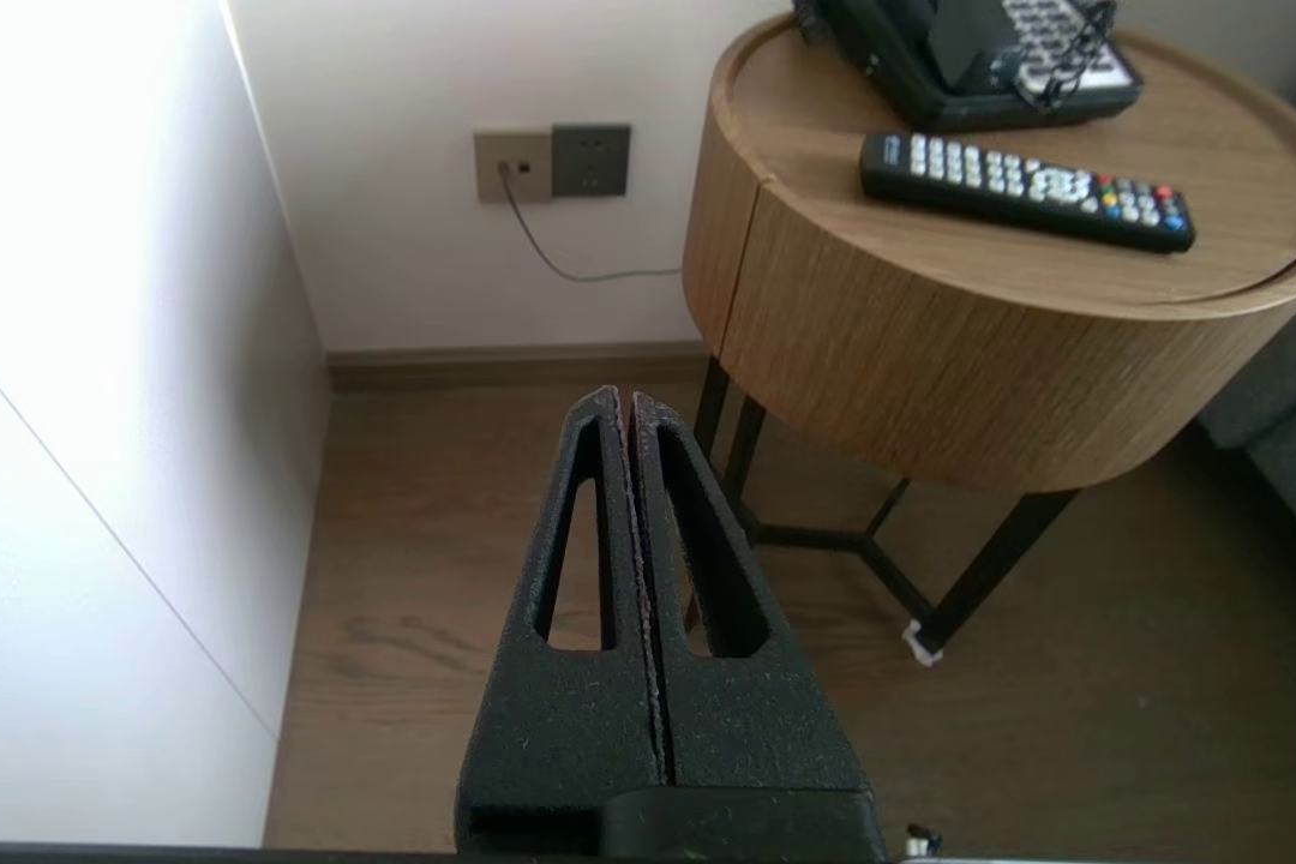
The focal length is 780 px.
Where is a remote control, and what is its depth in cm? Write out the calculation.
Position in the image: (919, 169)
Edge pixels: (861, 158), (1192, 223)
Apparent size = sqrt((1192 - 861)^2 + (223 - 158)^2) = 337 px
Real size: about 17.8 cm
Distance from the camera = focal length * real size / apparent size = 780 * 17.8 / 337 = 41.2 cm
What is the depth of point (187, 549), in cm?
58.6
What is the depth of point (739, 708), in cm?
7.6
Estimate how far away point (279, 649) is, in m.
0.81
